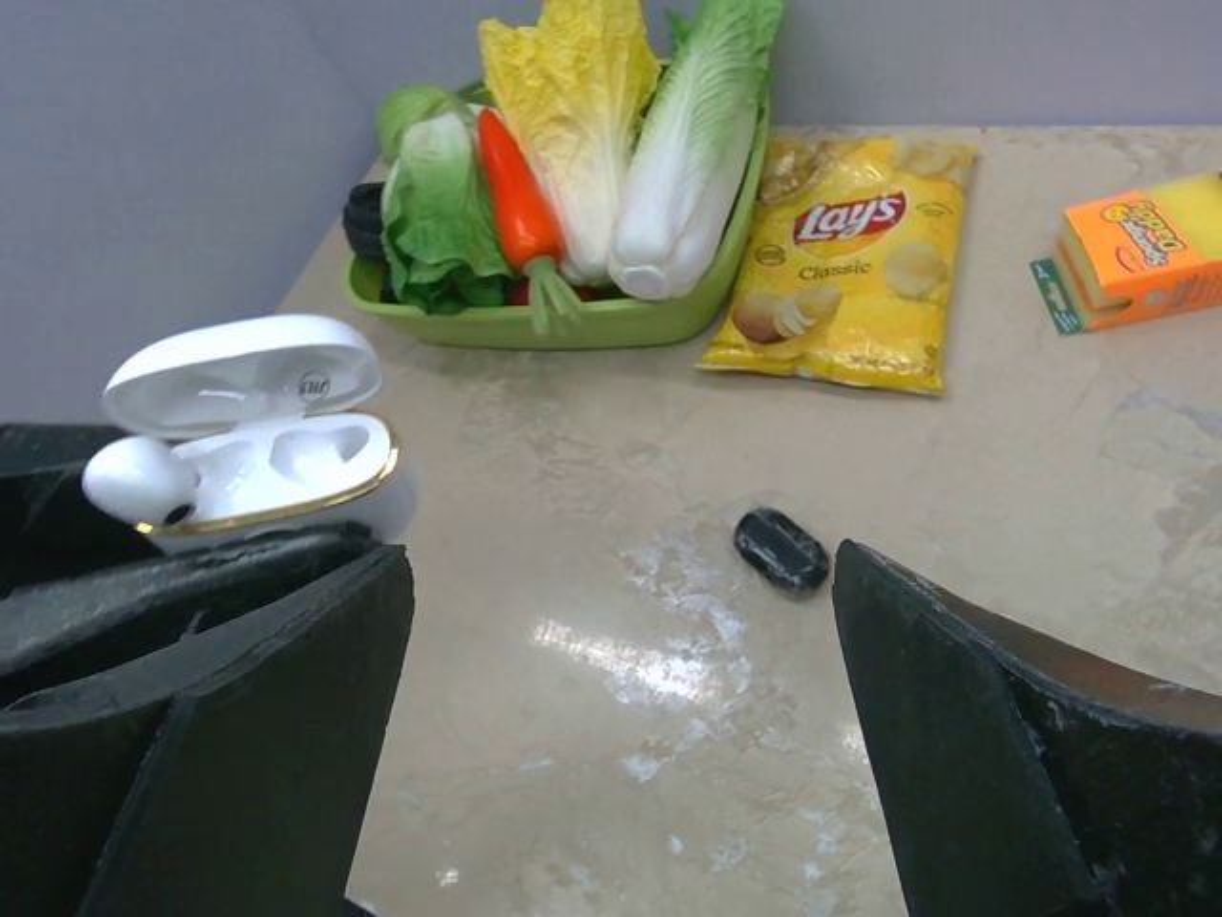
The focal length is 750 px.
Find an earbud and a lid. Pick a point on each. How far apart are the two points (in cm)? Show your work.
Earbud: at (138, 482), depth ≈ 13.5 cm
Lid: at (210, 381), depth ≈ 14.4 cm
Difference in the image plane ≈ 2.1 cm
Depth difference = 14.4 - 13.5 = 0.9 cm
Distance = √(difference in the image plane² + depth difference²) = √(2.1² + 0.9²) = 2.3 cm
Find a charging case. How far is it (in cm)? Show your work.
Location: (252, 396)
Edges: (252, 319), (264, 530)
Apparent span = √((264 - 252)² + (530 - 319)²) = 211 px
True span ≈ 4.1 cm
Depth = focal length · true span / apparent span = 750 · 4.1 / 211 = 14.6 cm
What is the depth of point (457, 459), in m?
0.613
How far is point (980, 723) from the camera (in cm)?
8.6
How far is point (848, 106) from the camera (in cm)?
64.3
